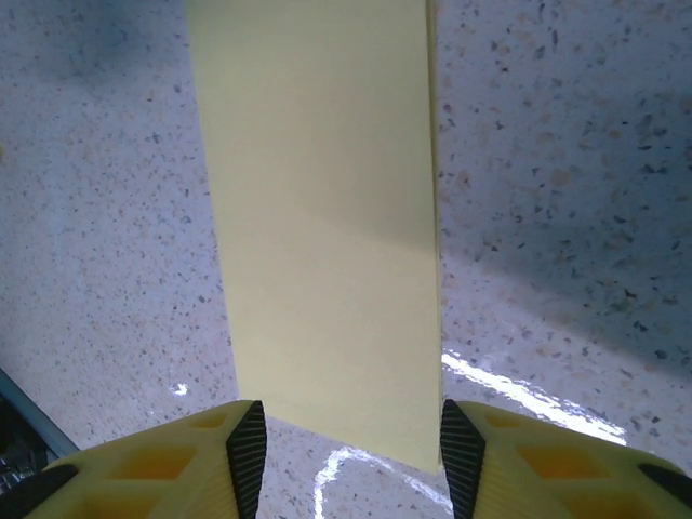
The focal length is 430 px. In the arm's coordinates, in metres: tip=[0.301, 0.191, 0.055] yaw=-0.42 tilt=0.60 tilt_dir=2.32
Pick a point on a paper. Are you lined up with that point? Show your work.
Paper: pixel (323, 215)
Spot straight below the gripper: (436, 342)
Error right in the picture ≈ -0.042 m
Error up in the picture ≈ 0.037 m
Picture right, in the arm's axes = (cos(yaw), sin(yaw)) = (cos(-0.42), sin(-0.42)) = (0.913, -0.408)
Picture up, in the arm's axes = (-sin(yaw), cos(yaw)) = (0.408, 0.913)
Move = error right × picture right + error up × picture up = -0.042 × (0.913, -0.408) + 0.037 × (0.408, 0.913) = (-0.023, 0.051) m
Target = tip + move = (0.301, 0.191) + (-0.023, 0.051) = (0.278, 0.242) m
Distance to move = √((-0.023)² + 0.051²) = 0.056 m
Lined up (within 0.02 m)? 0.056 ≥ 0.02, so no
